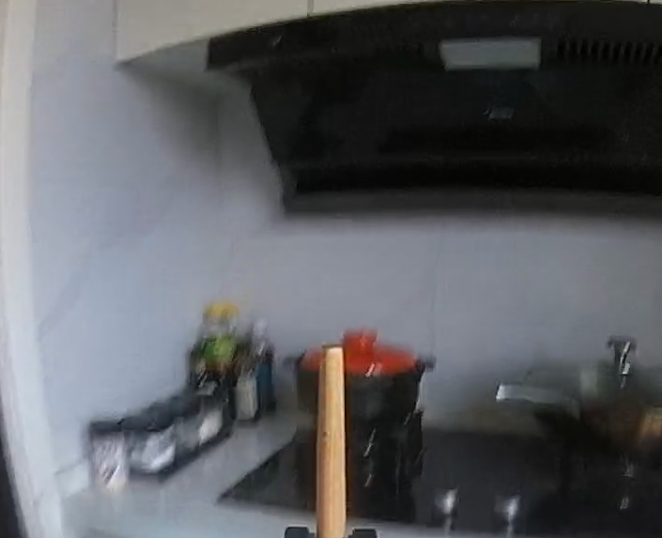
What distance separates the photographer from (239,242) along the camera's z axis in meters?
1.32

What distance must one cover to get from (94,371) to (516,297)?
808mm

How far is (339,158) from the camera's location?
108.9cm

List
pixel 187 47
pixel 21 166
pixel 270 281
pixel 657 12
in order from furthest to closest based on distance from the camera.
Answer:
pixel 270 281, pixel 187 47, pixel 21 166, pixel 657 12

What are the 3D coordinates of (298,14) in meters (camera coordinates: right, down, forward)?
(-0.049, -0.402, 0.842)

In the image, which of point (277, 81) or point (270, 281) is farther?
point (270, 281)

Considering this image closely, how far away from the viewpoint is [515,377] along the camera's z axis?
111.8cm

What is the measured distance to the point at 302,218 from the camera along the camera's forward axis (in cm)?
126.8

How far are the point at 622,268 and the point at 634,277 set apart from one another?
3.1cm

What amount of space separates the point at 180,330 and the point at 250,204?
1.093ft

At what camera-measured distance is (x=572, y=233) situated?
1.08 m

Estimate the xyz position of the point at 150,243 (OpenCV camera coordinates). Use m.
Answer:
(-0.346, -0.057, 1.083)

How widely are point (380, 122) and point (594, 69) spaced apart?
15.40 inches

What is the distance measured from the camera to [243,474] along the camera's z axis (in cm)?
91.3

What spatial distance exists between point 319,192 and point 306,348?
35.4 cm

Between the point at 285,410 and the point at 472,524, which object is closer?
the point at 472,524

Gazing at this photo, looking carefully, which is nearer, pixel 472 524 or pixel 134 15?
pixel 472 524

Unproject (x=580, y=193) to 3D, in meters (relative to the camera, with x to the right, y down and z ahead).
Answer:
(0.453, -0.154, 0.990)

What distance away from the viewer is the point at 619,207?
97.3 cm

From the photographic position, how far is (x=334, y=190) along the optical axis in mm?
1146

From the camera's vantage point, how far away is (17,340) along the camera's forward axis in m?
0.75

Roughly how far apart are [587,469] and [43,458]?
2.730ft

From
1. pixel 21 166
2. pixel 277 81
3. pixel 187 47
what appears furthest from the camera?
pixel 277 81
